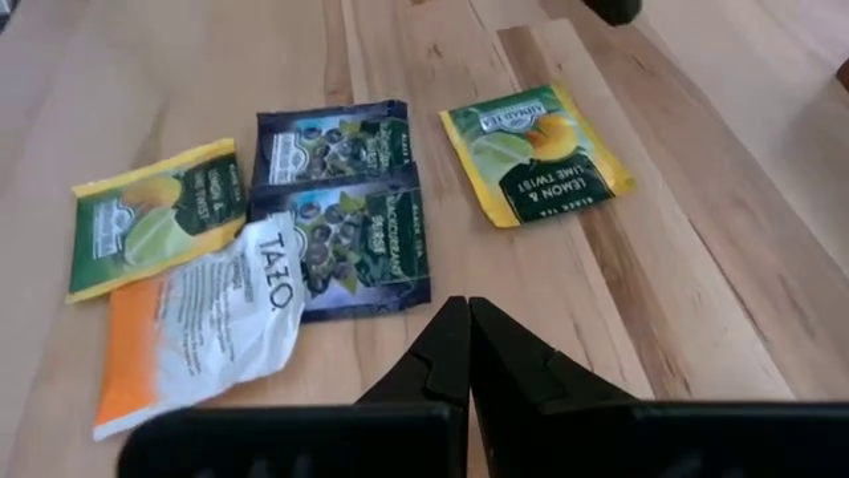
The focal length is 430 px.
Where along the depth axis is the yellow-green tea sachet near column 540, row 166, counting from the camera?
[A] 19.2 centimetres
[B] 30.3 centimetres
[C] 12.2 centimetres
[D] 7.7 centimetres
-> [A] 19.2 centimetres
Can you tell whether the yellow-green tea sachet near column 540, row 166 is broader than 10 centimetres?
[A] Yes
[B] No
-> [B] No
